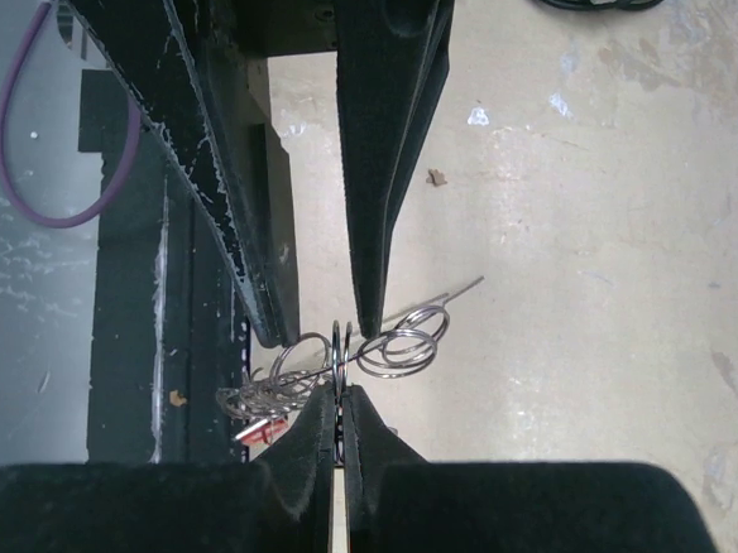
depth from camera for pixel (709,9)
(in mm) Pixel (709,9) sits about 485 millimeters away.
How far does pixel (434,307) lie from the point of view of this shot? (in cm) Its depth is about 42.3 centimeters.
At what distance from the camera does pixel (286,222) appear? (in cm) Around 13.6 centimeters.
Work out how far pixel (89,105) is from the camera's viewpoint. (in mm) The depth is 407 millimeters.
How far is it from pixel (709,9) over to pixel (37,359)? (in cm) Estimated: 61.7 centimeters.
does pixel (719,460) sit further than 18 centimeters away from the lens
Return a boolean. True
